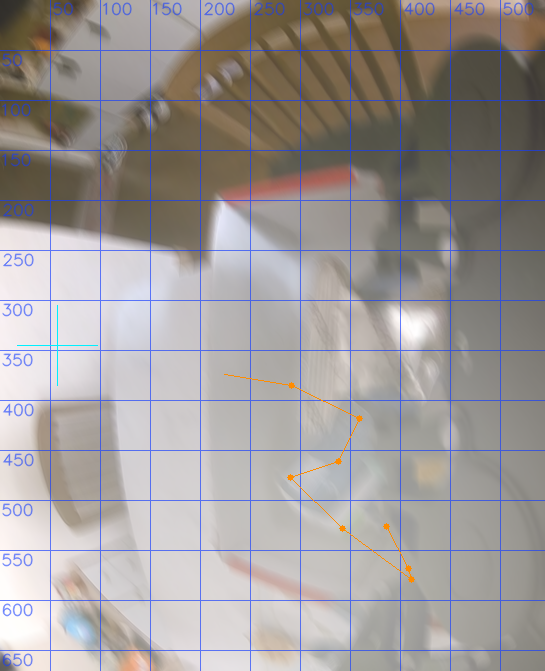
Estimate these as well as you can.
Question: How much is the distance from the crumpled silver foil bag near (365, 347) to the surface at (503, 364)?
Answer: about 7.4 cm

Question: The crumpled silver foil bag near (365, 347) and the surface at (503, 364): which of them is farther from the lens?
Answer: the crumpled silver foil bag near (365, 347)

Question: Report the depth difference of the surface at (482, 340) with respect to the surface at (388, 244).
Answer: about -3.7 cm

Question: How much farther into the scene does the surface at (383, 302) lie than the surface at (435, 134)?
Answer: about 6.5 cm

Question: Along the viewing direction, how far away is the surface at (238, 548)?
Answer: about 21.6 cm

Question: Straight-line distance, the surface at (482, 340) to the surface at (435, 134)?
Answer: about 4.7 cm

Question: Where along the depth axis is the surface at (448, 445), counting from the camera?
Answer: about 5.7 cm

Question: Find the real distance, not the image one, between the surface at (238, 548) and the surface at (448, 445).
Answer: about 23.9 cm

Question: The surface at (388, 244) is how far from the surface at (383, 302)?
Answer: about 3.8 cm

